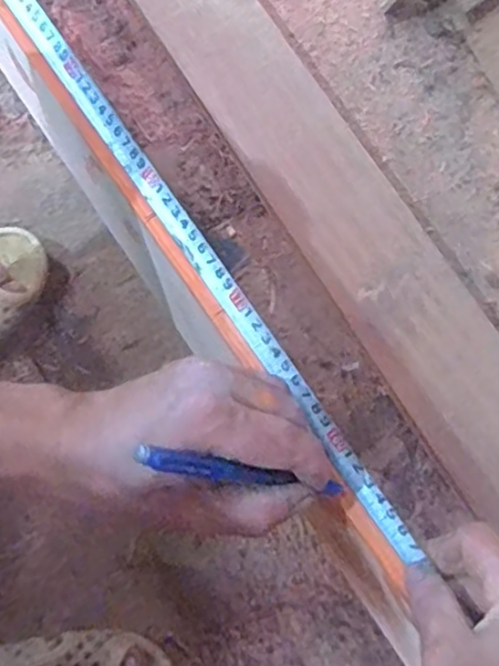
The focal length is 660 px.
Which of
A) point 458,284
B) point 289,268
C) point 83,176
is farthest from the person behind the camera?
point 289,268

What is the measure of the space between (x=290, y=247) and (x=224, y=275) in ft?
0.720

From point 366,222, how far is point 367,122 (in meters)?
0.130

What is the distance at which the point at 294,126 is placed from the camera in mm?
579

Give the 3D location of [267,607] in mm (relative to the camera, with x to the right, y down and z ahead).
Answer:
(17, 218, 584)

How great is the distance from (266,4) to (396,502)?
507 millimetres

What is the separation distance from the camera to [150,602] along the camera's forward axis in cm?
59.2

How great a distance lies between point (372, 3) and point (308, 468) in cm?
52.1

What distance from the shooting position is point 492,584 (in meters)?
0.332

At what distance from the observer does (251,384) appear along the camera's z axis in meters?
0.350

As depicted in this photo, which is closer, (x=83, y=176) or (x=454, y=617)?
(x=454, y=617)

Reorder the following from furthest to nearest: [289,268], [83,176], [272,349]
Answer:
1. [289,268]
2. [83,176]
3. [272,349]

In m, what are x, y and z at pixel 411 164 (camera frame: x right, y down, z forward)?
(0.159, -0.165, 0.621)

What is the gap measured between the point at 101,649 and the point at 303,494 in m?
0.289

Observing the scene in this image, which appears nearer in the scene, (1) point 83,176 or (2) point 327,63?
(1) point 83,176

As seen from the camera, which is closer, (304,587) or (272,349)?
(272,349)

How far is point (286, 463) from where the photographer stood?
1.097ft

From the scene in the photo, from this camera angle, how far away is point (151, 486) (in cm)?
32.8

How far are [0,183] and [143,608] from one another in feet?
1.317

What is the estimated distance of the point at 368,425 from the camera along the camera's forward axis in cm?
60.1

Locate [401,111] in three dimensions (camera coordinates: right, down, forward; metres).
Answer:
(0.153, -0.222, 0.629)

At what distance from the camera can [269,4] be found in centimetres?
65.5

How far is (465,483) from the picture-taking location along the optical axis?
1.779 feet
